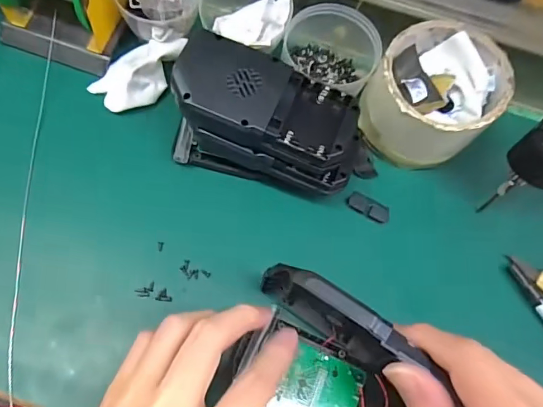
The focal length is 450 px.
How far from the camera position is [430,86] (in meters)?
0.291

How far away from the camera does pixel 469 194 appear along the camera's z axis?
340 millimetres

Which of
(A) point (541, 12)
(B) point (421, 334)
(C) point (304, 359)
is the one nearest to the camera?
(B) point (421, 334)

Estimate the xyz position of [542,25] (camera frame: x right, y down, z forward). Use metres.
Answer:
(0.180, -0.120, 0.334)

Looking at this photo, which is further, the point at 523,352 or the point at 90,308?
the point at 523,352

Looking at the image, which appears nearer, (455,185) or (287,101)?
(287,101)

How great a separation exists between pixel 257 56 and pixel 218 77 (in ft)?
0.097

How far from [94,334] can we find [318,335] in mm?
138

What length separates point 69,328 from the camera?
26.5 cm

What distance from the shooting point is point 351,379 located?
271 millimetres

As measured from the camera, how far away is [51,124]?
1.005 ft

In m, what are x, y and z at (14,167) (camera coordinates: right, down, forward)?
(-0.197, -0.028, 0.324)

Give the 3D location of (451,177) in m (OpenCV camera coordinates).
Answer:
(0.128, -0.019, 0.346)

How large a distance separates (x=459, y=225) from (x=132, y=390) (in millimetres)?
246

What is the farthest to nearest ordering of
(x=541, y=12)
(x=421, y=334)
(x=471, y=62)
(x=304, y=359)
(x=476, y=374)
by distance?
(x=541, y=12) > (x=471, y=62) > (x=304, y=359) > (x=421, y=334) > (x=476, y=374)

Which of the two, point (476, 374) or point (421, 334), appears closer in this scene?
point (476, 374)

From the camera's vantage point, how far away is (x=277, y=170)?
0.295 meters

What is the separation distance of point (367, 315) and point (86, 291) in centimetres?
17.1

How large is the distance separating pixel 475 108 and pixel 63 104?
27.8 centimetres

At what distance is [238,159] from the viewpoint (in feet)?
0.975

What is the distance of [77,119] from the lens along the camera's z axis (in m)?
0.311

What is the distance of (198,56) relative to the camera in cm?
28.1

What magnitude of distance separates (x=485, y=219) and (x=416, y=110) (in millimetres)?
102
